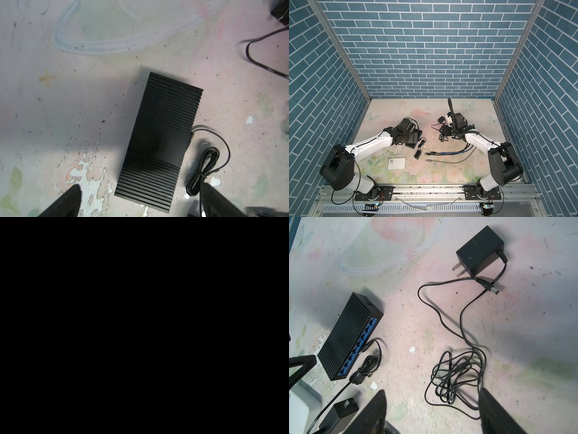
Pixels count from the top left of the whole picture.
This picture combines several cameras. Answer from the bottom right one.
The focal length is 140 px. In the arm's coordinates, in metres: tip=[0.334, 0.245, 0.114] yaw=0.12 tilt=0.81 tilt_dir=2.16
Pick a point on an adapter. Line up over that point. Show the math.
Adapter: at (480, 248)
Spot straight below the gripper: (461, 374)
Offset right in the picture ≈ 0.039 m
Offset up in the picture ≈ 0.146 m
Picture right, in the arm's axes = (cos(yaw), sin(yaw)) = (cos(0.12), sin(0.12)) = (0.993, 0.120)
Picture up, in the arm's axes = (-sin(yaw), cos(yaw)) = (-0.120, 0.993)
Move = offset right * picture right + offset up * picture up = 0.039 * (0.993, 0.120) + 0.146 * (-0.120, 0.993) = (0.021, 0.150) m
Goal = tip + move = (0.334, 0.245) + (0.021, 0.150) = (0.355, 0.395) m
Length of the move = sqrt(0.021^2 + 0.150^2) = 0.151 m
Lined up already (within 0.02 m)? 0.151 >= 0.02, so no
